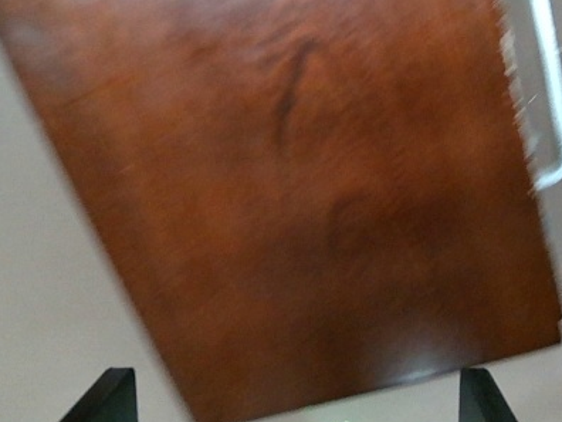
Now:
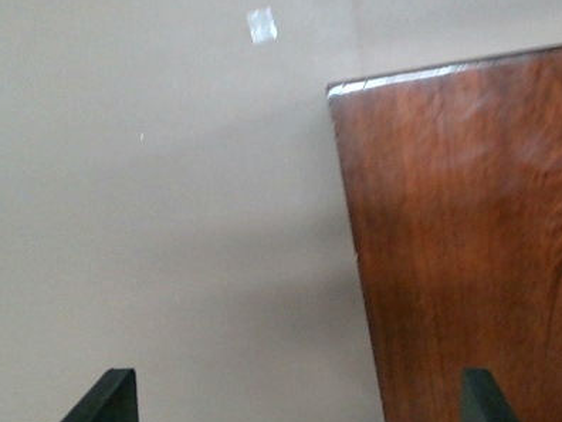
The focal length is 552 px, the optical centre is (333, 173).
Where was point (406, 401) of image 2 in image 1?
[142, 280]
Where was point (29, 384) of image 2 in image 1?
out of view
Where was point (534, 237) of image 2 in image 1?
[240, 75]
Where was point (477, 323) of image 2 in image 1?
[198, 185]
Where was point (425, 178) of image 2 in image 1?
[88, 16]
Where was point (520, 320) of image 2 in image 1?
[247, 176]
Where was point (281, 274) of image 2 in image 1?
hidden
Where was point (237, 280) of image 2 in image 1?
[54, 172]
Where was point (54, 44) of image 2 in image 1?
out of view
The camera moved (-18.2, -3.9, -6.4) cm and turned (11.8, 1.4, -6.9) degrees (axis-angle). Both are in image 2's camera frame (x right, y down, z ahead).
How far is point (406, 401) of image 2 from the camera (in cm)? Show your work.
Same point in image 1: (142, 280)
Lens distortion: small
With the camera's turn undone = (142, 280) rotated by (-11.8, -1.4, 6.9) degrees = (95, 379)
Shift in x = 95 - 406 = -311 px
Pixels from centre = 95 - 333 = -238 px
Depth = (focal length * move right - pixels from centre * move ahead) / shift = (552 * (-18.2) - (-238) * (-6.4)) / (-311) = (-10046.4 - 1523.2) / (-311) = -11569.6 / (-311) = 37.2 cm
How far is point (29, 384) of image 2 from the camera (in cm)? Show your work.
Same point in image 1: out of view, so can't triangulate
Depth by eye ~ 58.8 cm
